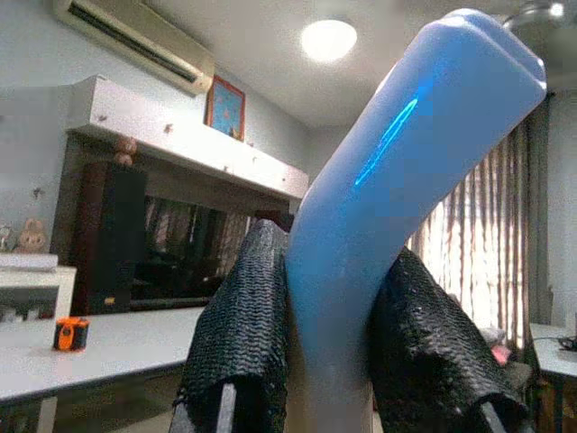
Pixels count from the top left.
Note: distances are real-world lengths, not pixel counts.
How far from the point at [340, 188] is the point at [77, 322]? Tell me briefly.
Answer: Roughly 1.127 m.
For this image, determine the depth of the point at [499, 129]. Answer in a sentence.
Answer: I'd estimate 0.070 m.
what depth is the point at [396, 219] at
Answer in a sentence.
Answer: It's 0.069 m away.
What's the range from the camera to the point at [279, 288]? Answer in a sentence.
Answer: The camera is 0.073 m from the point at [279, 288].
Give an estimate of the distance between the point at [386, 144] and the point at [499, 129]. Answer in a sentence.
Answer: I'd say 0.023 m.
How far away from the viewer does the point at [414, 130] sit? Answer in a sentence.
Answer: I'd estimate 0.066 m.
